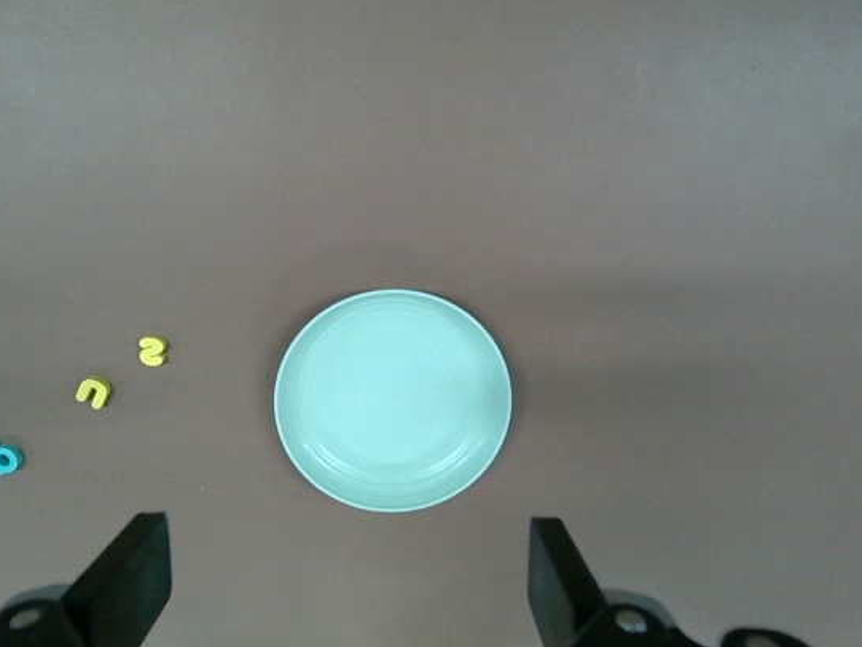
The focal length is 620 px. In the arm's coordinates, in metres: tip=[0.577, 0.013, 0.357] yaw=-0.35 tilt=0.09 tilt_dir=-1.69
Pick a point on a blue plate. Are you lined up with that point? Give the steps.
Blue plate: pixel (394, 391)
Going straight down, the gripper lands at: (369, 296)
Offset right in the picture ≈ 0.019 m
Offset up in the picture ≈ -0.087 m
Picture right, in the arm's axes = (cos(yaw), sin(yaw)) = (cos(-0.35), sin(-0.35)) = (0.939, -0.343)
Picture up, in the arm's axes = (-sin(yaw), cos(yaw)) = (0.343, 0.939)
Move = offset right × picture right + offset up × picture up = 0.019 × (0.939, -0.343) + (-0.087) × (0.343, 0.939) = (-0.012, -0.088) m
Target = tip + move = (0.577, 0.013) + (-0.012, -0.088) = (0.565, -0.075) m
Length of the move = √((-0.012)² + (-0.088)²) = 0.089 m
Lined up (within 0.02 m)? 0.089 ≥ 0.02, so no
